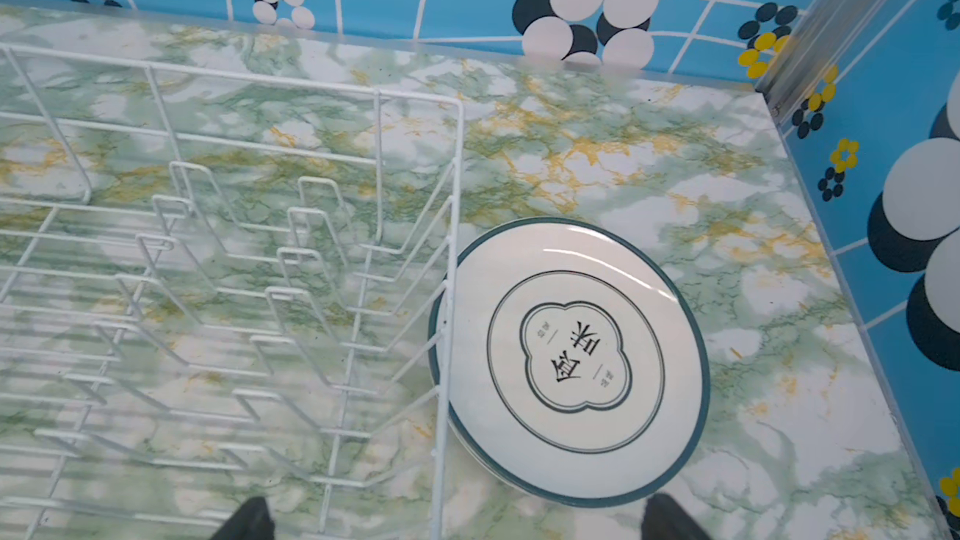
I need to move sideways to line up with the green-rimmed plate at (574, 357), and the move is 0.080 metres right.
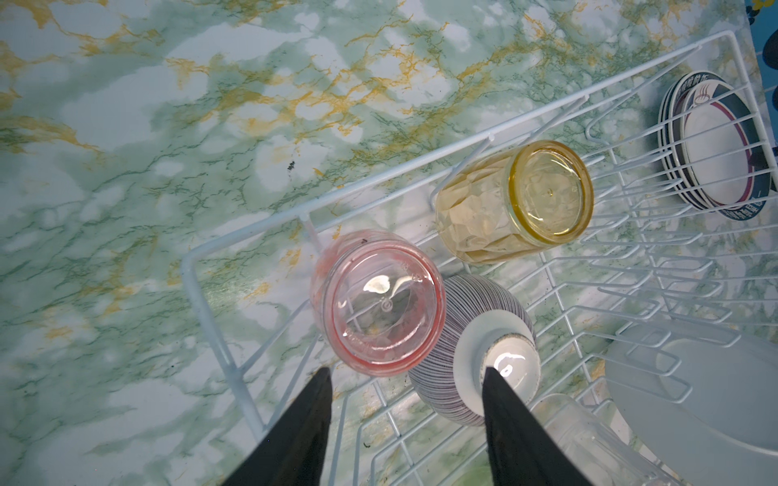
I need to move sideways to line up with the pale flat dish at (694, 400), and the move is 0.252 metres right.
